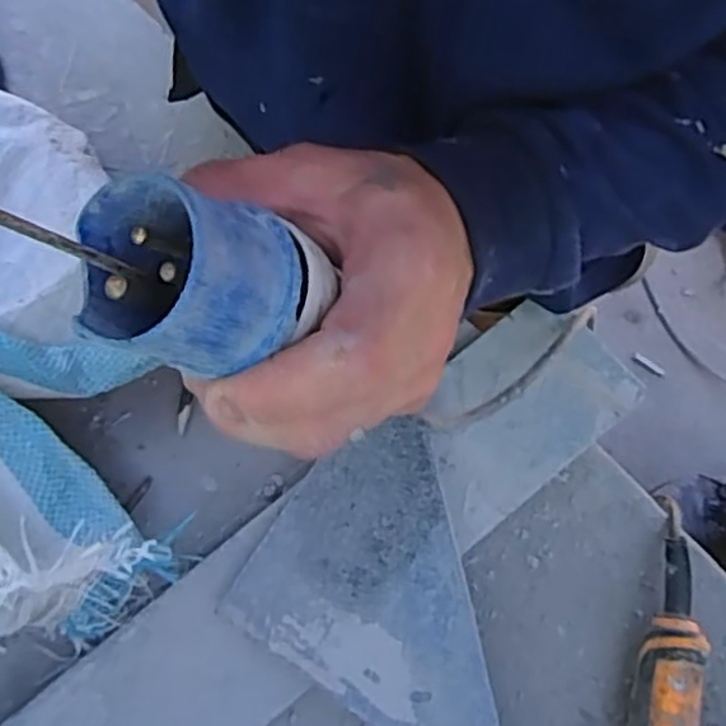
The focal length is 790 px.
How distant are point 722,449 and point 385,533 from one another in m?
0.961

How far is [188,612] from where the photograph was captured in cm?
45.5

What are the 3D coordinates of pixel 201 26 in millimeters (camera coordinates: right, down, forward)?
(-76, -159, 368)

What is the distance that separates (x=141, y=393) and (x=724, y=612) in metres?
0.383

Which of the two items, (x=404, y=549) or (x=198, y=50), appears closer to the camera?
(x=198, y=50)

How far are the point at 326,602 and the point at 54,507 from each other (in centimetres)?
15.6

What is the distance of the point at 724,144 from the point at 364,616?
0.295 m

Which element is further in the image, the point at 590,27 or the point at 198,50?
the point at 198,50

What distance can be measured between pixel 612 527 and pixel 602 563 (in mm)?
23

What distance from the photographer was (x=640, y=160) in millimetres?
293

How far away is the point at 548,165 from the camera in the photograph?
0.278 m

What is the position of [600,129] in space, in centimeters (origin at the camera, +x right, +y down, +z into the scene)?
(8.6, -8.5, 28.5)

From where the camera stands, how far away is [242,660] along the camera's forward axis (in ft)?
1.473

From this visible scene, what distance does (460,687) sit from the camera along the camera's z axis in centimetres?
42.8

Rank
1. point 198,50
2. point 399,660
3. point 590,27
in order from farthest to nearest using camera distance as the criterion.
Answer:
point 399,660 > point 198,50 > point 590,27

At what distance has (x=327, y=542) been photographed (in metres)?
0.447

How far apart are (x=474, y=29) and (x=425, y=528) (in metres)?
0.276

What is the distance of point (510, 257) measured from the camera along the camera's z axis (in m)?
0.286

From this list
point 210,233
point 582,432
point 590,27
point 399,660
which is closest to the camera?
point 210,233

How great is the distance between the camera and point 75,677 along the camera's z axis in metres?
0.443

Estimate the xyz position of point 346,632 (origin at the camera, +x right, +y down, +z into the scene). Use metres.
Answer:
(-0.009, 0.148, 0.435)

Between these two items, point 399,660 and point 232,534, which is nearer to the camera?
point 399,660

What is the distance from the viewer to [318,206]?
9.38 inches
